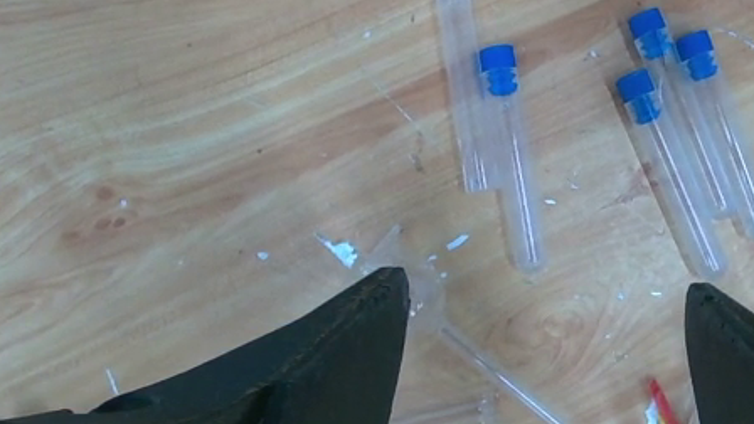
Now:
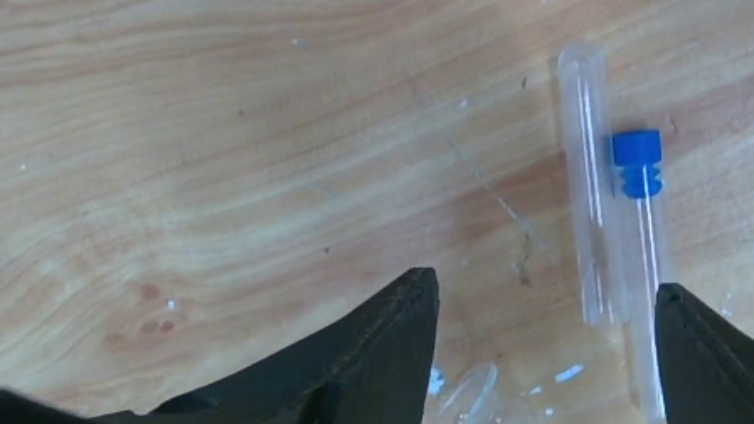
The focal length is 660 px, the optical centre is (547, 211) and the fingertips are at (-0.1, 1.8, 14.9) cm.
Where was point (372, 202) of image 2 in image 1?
[297, 112]
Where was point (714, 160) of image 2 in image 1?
[555, 72]
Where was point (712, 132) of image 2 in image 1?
[553, 52]
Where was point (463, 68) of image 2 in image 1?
[366, 8]
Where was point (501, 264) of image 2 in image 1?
[400, 157]
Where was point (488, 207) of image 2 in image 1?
[389, 112]
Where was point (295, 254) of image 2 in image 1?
[233, 156]
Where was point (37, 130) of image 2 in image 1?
[11, 61]
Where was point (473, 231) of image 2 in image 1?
[377, 131]
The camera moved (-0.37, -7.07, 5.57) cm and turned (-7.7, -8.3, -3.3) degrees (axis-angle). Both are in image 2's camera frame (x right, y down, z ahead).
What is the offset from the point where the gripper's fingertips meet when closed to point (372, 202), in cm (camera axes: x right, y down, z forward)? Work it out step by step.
Same point in image 1: (297, 112)
Lens distortion: small
Without the rotation = (297, 112) rotated by (7.7, 8.3, 3.3) degrees = (404, 14)
Disparity in y = 14 - 202 = -188 px
Pixels from centre = 14 - 211 = -197 px
Depth = (focal length * move down - pixels from centre * move ahead) / disparity = (660 * (-7.07) - (-197) * 5.57) / (-188) = (-4666.2 - (-1097.29)) / (-188) = -3568.91 / (-188) = 19.0 cm
Right of the camera = (x - centre x) * depth / focal length = (372 - 547) * 19.0 / 660 = -5.0 cm
Down from the camera = (y - centre y) * depth / focal length = (202 - 211) * 19.0 / 660 = -0.3 cm
From the fingertips = (right, down, depth) - fingertips = (-5.0, -0.3, 19.0) - (-0.1, 1.8, 14.9) = (-4.9, -2.1, 4.1) cm
Between the fingers? no
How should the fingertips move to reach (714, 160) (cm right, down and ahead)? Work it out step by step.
Same point in image 1: (555, 72)
Lens distortion: small
Without the rotation = (555, 72) rotated by (7.7, 8.3, 3.3) degrees = (665, -23)
Disparity in y = -23 - 160 = -183 px
Pixels from centre = -23 - 211 = -234 px
Depth = (focal length * move down - pixels from centre * move ahead) / disparity = (660 * (-7.07) - (-234) * 5.57) / (-183) = (-4666.2 - (-1303.38)) / (-183) = -3362.82 / (-183) = 18.4 cm
Right of the camera = (x - centre x) * depth / focal length = (714 - 547) * 18.4 / 660 = 4.7 cm
Down from the camera = (y - centre y) * depth / focal length = (160 - 211) * 18.4 / 660 = -1.4 cm
From the fingertips = (right, down, depth) - fingertips = (4.7, -1.4, 18.4) - (-0.1, 1.8, 14.9) = (4.8, -3.2, 3.5) cm
Between the fingers? no
